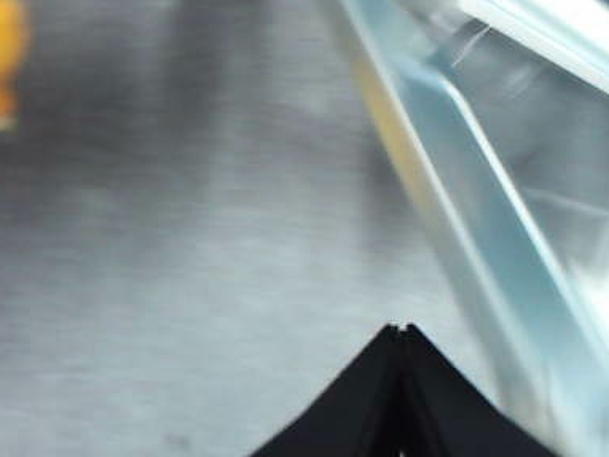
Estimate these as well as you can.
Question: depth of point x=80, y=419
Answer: 185 millimeters

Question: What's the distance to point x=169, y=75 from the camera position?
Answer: 200 millimeters

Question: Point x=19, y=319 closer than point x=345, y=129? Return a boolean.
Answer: true

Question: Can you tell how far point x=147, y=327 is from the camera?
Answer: 196 millimeters

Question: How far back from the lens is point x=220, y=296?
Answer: 211 millimeters

